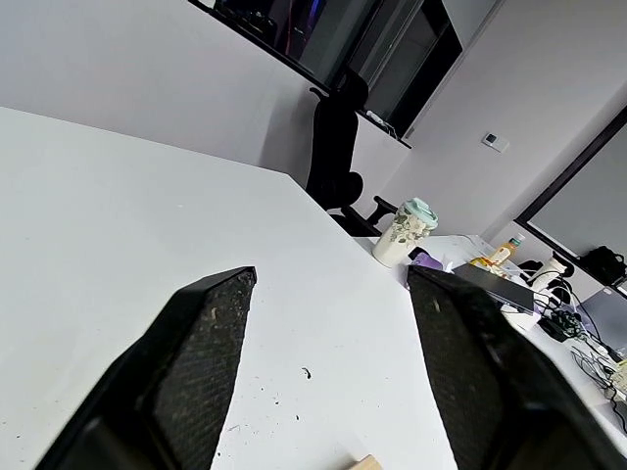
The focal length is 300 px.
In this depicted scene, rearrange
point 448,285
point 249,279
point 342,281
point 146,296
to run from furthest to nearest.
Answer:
1. point 342,281
2. point 146,296
3. point 249,279
4. point 448,285

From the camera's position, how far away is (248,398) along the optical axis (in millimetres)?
252

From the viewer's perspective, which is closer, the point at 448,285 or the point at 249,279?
the point at 448,285

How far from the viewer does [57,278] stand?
0.243 m

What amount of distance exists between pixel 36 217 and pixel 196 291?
31.5 cm

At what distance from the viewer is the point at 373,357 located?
389mm

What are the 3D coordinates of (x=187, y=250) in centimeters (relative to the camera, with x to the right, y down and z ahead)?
(-16.2, -0.6, 35.5)

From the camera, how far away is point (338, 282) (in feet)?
1.614

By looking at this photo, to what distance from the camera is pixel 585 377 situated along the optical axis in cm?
85.7

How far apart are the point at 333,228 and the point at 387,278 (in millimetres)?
164

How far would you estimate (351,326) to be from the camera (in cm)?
41.5

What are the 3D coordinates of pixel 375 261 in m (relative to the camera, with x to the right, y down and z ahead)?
(0.116, 0.016, 0.658)

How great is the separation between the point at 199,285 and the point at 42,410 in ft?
0.616

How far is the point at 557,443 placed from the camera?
0.150 ft

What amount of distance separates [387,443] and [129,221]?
0.363 m

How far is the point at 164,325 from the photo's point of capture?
62 mm

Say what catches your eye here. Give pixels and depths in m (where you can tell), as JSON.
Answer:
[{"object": "mug", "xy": [408, 230], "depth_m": 0.615}, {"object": "dark chair", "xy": [333, 146]}]
